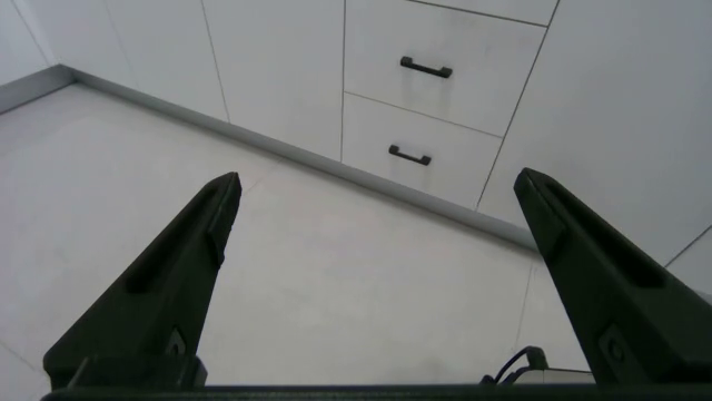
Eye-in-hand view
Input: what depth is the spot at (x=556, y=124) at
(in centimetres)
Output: 66.3 centimetres
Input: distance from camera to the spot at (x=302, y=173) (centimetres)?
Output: 108.2 centimetres
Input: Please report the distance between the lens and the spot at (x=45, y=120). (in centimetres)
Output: 122.9 centimetres
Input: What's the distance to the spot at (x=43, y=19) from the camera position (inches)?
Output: 46.8 inches
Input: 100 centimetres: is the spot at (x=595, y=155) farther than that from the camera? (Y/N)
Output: N
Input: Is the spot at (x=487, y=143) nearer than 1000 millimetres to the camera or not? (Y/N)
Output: Y
